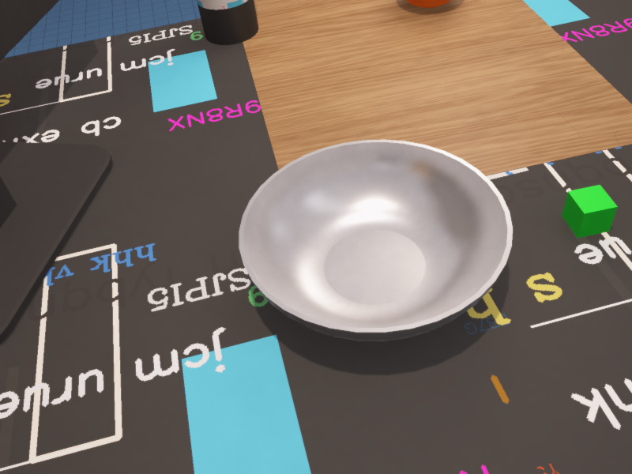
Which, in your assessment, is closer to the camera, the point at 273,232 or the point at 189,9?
the point at 273,232

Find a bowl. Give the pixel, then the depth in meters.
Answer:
[375,238], 0.451 meters

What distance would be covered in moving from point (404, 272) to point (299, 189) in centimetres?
9.9

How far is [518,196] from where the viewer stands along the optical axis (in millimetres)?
475

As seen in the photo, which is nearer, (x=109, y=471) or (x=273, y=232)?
(x=109, y=471)

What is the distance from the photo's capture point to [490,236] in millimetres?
411

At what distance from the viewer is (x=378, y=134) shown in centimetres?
54.4

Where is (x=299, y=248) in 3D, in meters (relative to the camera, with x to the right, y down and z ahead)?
(-0.012, 0.008, 0.446)

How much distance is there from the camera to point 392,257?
0.437m

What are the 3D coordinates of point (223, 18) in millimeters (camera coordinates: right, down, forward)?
(-97, -228, 659)

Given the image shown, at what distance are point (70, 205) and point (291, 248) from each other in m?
0.189

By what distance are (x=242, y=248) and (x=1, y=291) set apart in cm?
18.1

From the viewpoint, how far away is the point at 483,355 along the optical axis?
0.381 m

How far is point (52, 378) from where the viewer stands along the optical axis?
0.399 m

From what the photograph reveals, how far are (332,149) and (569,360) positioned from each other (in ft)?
0.701

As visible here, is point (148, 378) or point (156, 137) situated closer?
point (148, 378)

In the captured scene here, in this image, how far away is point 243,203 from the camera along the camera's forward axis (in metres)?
0.498

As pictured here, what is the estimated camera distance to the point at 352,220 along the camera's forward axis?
18.33 inches
